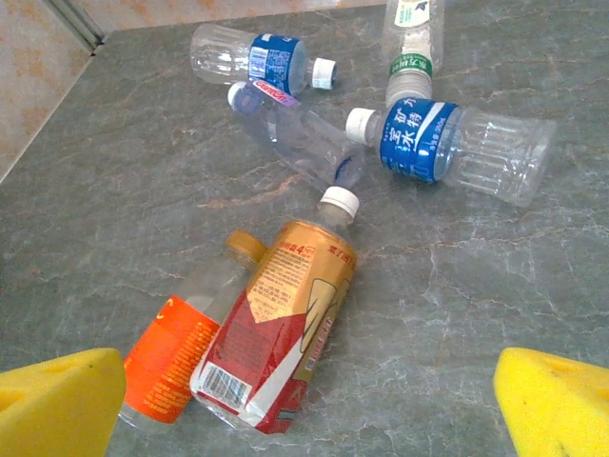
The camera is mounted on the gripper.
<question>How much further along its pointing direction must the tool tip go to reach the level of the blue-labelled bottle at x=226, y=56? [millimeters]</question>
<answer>Looks like 373 mm.</answer>
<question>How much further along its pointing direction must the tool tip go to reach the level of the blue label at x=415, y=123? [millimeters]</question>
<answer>That'd be 220 mm.</answer>
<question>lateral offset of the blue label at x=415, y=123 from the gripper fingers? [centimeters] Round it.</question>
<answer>My estimate is 8 cm to the right.</answer>
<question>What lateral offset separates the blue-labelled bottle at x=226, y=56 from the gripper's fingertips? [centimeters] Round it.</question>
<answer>It comes to 9 cm to the left.</answer>
